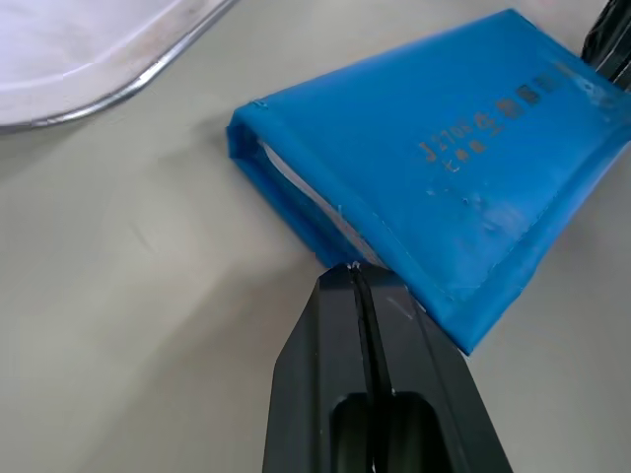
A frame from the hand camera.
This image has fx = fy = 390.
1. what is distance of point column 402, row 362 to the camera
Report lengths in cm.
roughly 6.1 centimeters
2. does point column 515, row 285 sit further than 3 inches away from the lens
yes
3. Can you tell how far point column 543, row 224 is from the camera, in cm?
roughly 10.9 centimeters
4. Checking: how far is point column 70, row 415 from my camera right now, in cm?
roughly 8.6 centimeters
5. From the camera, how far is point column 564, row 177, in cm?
roughly 12.2 centimeters
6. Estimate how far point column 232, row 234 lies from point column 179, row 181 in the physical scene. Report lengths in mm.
roughly 24 millimeters
